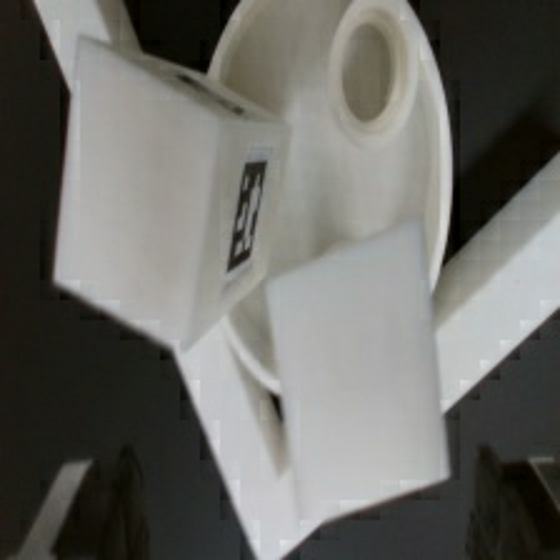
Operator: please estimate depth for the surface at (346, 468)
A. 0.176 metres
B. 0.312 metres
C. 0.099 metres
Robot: C
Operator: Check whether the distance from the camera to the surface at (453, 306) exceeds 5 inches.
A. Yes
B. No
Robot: A
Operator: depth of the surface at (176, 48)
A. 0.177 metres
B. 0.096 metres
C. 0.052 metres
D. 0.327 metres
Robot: A
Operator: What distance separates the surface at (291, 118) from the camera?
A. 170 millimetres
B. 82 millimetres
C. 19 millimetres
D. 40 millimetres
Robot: A
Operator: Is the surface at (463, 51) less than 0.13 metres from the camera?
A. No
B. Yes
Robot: A
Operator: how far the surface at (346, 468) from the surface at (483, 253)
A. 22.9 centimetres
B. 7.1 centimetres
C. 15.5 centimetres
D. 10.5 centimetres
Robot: D
